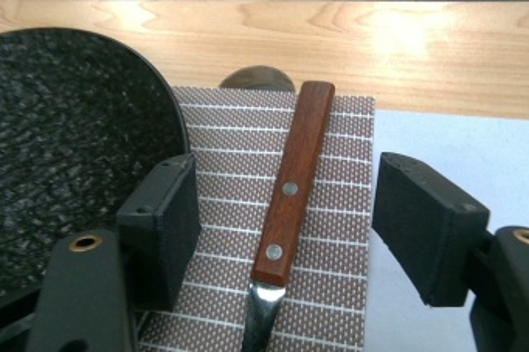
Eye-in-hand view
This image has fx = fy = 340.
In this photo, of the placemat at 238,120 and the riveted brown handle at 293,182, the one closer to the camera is the riveted brown handle.
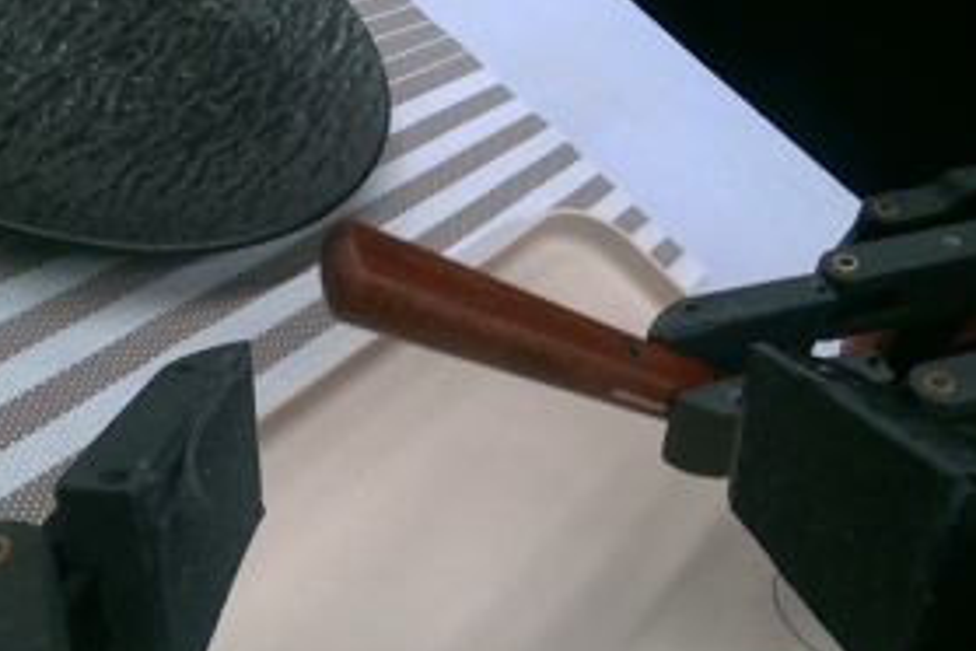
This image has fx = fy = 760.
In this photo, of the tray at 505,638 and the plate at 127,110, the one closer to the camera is the tray.
